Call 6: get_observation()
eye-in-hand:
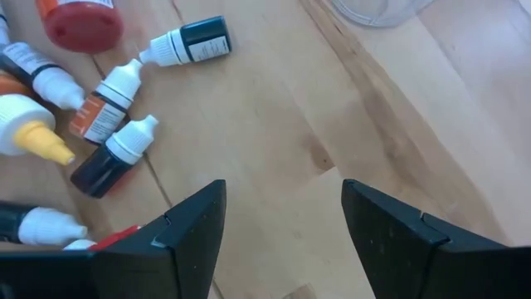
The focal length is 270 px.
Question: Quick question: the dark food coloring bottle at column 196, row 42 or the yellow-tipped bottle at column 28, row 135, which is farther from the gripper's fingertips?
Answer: the yellow-tipped bottle

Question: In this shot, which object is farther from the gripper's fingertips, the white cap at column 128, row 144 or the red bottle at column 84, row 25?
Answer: the red bottle

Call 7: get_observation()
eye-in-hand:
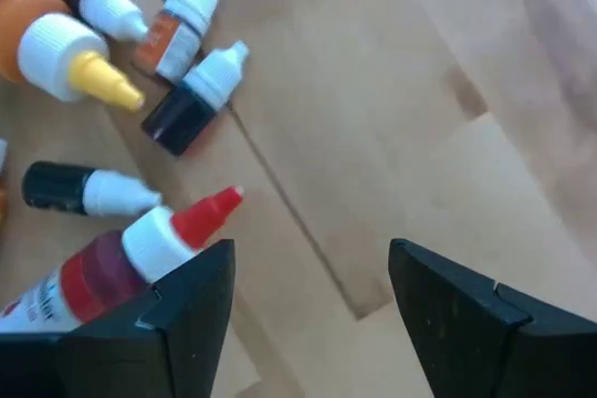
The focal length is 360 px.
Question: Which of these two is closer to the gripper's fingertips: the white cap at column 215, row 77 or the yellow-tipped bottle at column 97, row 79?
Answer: the white cap

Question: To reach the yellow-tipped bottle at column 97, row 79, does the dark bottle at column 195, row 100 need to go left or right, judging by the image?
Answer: left

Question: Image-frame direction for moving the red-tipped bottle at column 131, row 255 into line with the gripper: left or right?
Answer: right

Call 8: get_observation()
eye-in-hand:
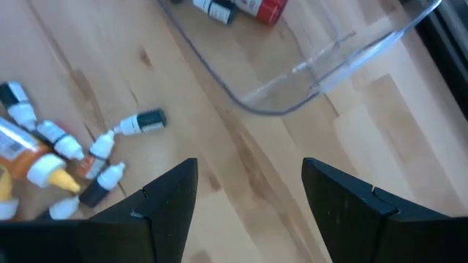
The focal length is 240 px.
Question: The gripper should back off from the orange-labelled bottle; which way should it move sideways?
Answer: right

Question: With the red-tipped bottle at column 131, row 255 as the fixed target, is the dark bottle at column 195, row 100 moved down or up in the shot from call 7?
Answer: down

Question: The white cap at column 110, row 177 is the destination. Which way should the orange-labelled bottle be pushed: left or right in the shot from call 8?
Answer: right

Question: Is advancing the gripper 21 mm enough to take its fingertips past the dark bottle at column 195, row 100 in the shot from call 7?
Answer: no

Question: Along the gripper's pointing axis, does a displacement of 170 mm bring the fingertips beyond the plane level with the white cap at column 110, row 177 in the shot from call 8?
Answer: yes

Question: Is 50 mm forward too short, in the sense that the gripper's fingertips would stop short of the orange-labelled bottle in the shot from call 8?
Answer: yes

